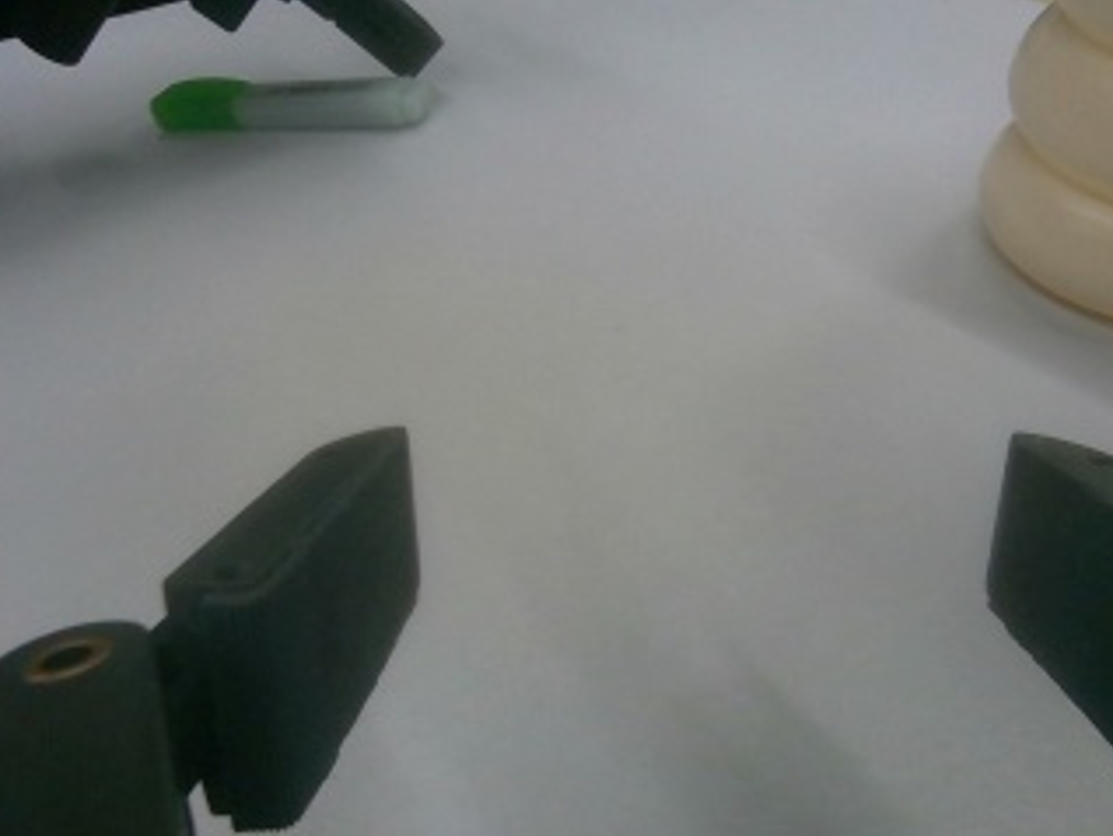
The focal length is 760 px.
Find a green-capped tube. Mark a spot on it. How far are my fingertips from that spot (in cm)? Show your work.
Where the fingertips would meet: pixel (692, 460), depth ≈ 11.2 cm
Green-capped tube: pixel (292, 103), depth ≈ 31.9 cm
Forward = object depth - fingertip depth = 31.9 - 11.2 = 20.7 cm
Right of the fingertips ≈ -15.2 cm
Down from the fingertips ≈ -13.9 cm
Straight-line distance = √(forward² + right² + down²) = √(20.7² + (-15.2)² + (-13.9)²) = 29.2 cm
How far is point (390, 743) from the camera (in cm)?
14.7
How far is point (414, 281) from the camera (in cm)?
24.7
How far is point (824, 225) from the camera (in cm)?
25.6
